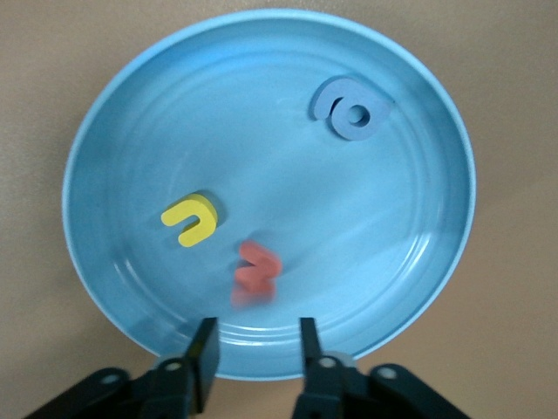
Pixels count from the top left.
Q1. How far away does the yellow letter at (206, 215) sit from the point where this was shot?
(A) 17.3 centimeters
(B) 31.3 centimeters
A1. (A)

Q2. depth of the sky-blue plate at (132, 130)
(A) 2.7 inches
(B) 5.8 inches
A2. (B)

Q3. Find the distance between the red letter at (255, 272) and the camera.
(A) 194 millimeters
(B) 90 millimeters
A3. (A)

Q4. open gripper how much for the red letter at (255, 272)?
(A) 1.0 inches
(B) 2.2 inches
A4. (A)

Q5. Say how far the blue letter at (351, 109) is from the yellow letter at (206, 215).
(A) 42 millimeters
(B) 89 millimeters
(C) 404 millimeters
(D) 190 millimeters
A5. (B)

